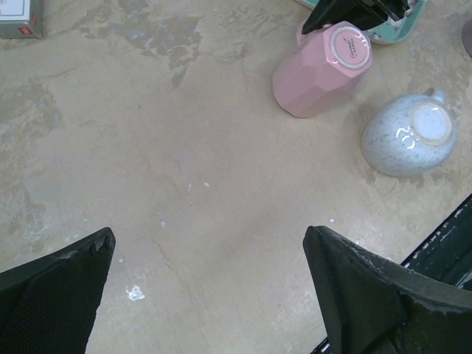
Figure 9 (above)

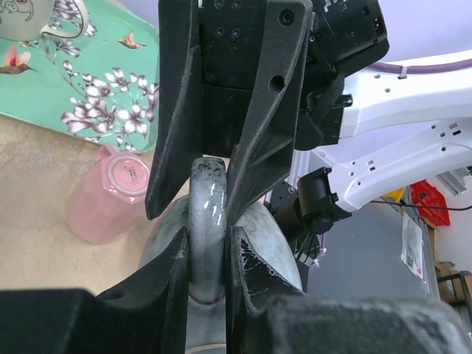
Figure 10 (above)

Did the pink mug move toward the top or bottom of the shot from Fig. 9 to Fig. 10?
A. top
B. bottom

B

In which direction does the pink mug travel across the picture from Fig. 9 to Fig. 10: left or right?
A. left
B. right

A

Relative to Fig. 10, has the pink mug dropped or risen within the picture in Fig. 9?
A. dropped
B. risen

B

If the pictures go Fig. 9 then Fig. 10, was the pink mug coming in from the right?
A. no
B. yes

B

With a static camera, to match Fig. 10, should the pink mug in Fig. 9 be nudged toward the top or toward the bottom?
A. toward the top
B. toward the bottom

B

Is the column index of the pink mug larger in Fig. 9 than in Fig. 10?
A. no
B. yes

B

